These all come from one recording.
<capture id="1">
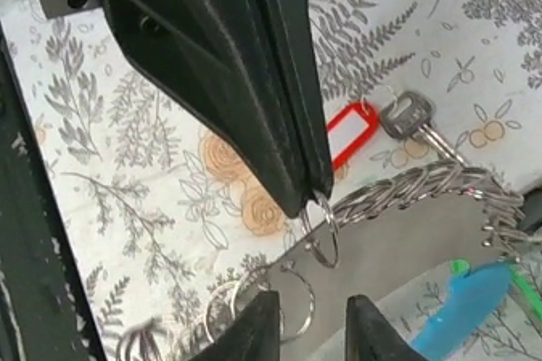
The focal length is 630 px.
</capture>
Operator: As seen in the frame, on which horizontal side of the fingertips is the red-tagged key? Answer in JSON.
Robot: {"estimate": "right"}
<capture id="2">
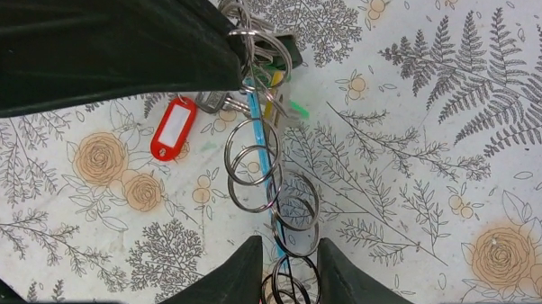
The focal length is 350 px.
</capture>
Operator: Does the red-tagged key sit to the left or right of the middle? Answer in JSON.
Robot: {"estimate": "left"}
